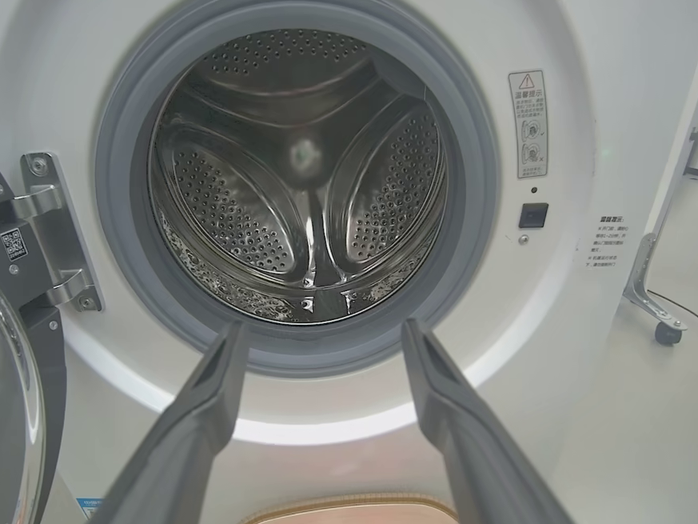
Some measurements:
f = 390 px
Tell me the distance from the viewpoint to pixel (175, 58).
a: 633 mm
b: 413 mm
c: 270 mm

c

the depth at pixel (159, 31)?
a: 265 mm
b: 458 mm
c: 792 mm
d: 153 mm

a

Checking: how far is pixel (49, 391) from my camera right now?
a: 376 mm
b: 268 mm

b

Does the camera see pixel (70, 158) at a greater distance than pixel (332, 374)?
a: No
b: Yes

a

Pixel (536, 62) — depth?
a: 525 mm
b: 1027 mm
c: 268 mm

c

